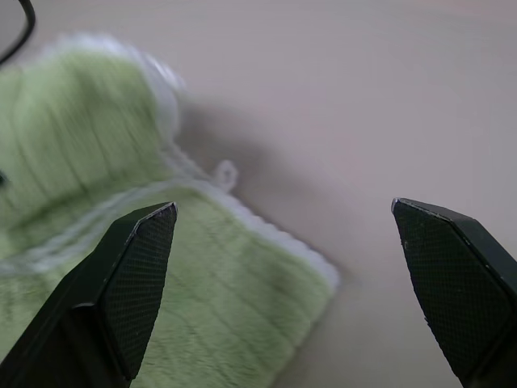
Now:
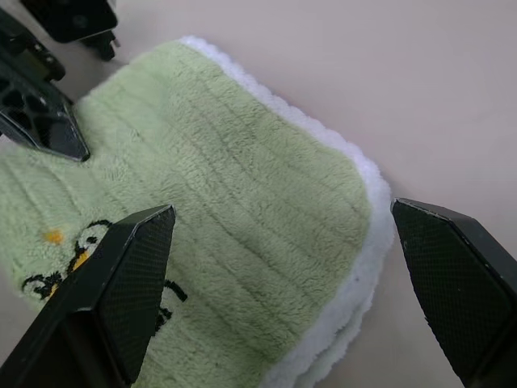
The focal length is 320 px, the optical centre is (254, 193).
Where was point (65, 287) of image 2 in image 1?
on the gripper
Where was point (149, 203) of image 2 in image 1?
hidden
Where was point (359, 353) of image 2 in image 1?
out of view
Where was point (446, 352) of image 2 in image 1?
on the gripper
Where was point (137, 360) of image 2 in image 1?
on the gripper
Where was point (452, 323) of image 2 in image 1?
on the gripper
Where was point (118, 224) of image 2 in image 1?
on the gripper
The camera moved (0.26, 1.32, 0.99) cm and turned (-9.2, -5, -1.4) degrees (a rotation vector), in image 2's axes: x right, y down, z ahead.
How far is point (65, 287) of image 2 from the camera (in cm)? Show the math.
In image 1: it moves with the camera, so can't triangulate
Depth ≈ 6.0 cm
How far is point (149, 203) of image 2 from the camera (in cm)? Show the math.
In image 1: hidden, so can't triangulate
Depth ≈ 13.5 cm
